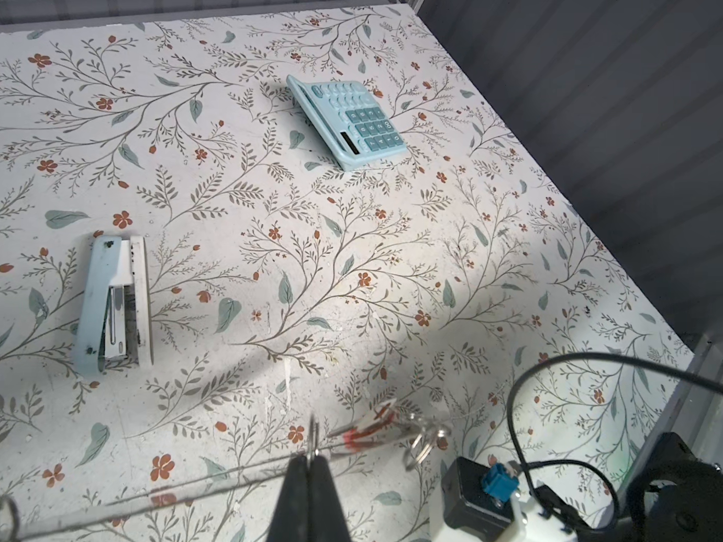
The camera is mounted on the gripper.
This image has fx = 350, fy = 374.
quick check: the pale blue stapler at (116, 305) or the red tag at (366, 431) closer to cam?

That's the pale blue stapler.

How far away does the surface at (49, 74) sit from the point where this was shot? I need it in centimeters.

The camera is 31.6 centimeters from the surface at (49, 74).

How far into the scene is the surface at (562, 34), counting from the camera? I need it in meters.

It's roughly 0.595 meters from the lens.

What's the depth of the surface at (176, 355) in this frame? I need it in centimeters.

It's 27.0 centimeters away.

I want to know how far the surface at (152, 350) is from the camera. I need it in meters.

That's 0.256 meters.

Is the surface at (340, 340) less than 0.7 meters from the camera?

yes

